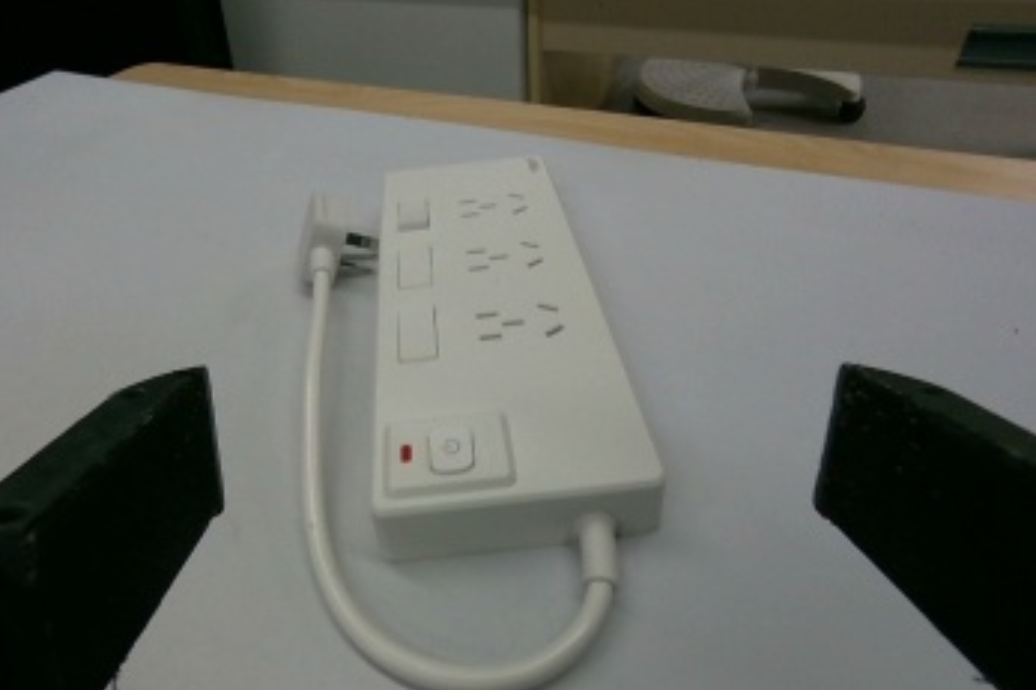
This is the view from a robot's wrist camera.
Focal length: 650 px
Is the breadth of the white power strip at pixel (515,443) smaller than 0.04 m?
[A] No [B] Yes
[A] No
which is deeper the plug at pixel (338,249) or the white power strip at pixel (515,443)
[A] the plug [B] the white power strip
[A] the plug
